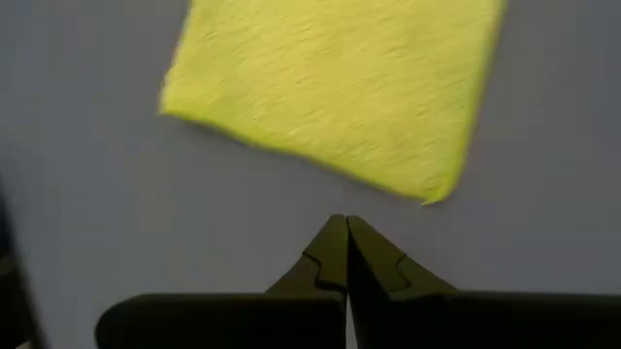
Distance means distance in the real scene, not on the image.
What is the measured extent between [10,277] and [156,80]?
17.7 centimetres

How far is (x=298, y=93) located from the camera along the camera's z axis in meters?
0.153

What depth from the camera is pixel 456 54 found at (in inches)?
5.06

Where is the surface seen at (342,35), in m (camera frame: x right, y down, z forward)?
(0.015, -0.067, 0.148)

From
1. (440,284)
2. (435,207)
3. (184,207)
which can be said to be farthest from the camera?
(184,207)

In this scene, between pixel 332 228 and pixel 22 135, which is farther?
pixel 22 135

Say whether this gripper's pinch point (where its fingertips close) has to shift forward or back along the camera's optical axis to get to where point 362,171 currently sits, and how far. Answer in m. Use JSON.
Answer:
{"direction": "forward", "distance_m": 0.028}

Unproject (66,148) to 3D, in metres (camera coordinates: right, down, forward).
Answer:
(-0.173, -0.019, 0.220)

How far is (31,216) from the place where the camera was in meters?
0.225

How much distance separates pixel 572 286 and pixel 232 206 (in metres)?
0.144

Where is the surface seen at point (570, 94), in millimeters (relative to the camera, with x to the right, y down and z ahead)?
(95, -30, 114)

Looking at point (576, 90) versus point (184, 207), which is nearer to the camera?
point (576, 90)

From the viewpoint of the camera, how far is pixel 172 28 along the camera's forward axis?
0.195 metres

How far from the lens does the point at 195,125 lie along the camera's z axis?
17.8 centimetres

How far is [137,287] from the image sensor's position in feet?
0.589

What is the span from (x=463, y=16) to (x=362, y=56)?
1.73 inches

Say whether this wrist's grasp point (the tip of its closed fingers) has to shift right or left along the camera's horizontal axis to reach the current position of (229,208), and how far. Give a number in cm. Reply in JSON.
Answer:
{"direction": "left", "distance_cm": 5.3}

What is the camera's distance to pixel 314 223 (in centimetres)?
14.4

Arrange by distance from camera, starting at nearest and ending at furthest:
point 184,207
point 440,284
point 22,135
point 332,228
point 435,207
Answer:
1. point 440,284
2. point 332,228
3. point 435,207
4. point 184,207
5. point 22,135

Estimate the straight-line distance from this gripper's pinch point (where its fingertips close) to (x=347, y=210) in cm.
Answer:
3.1

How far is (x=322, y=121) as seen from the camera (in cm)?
14.7

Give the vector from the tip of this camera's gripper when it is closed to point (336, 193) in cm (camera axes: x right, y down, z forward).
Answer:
(0.1, -1.1, 3.3)

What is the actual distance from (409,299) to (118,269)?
190 millimetres

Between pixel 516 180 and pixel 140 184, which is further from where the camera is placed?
pixel 140 184

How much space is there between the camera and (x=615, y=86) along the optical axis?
10.9 cm

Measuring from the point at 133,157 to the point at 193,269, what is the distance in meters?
0.083

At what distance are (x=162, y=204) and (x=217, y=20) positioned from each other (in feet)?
0.359
